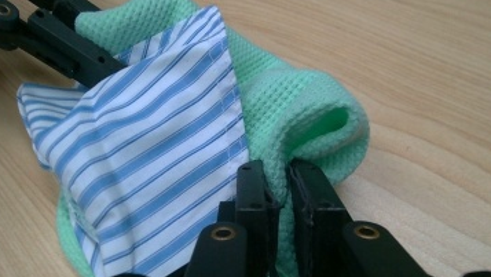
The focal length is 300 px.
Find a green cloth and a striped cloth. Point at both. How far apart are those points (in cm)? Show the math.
Green cloth: pixel (306, 119), depth ~ 9.1 cm
Striped cloth: pixel (139, 138), depth ~ 10.3 cm
Offset in the image plane ~ 5.5 cm
Depth offset = 10.3 - 9.1 = 1.2 cm
Straight-line distance = sqrt(offset in the image plane**2 + depth offset**2) = sqrt(5.5**2 + 1.2**2) = 5.6 cm
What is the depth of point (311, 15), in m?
0.188
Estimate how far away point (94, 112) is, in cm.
11.2
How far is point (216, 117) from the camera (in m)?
0.101
